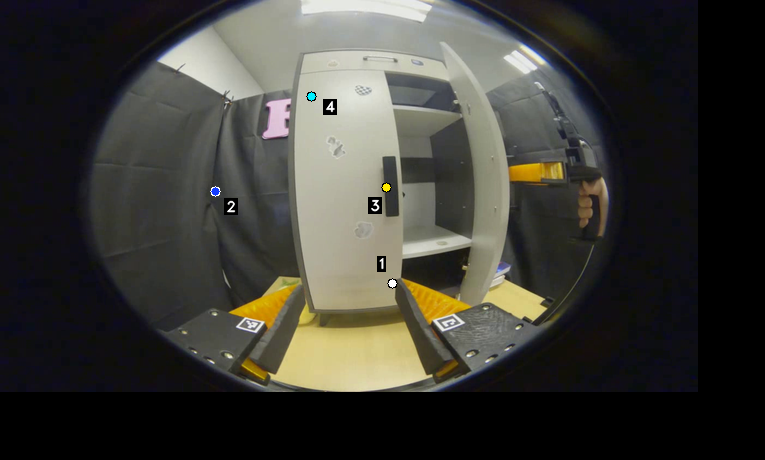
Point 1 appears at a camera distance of forty-two centimetres.
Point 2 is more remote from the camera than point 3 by forty-six centimetres.
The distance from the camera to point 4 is forty centimetres.
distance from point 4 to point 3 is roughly thirty-five centimetres
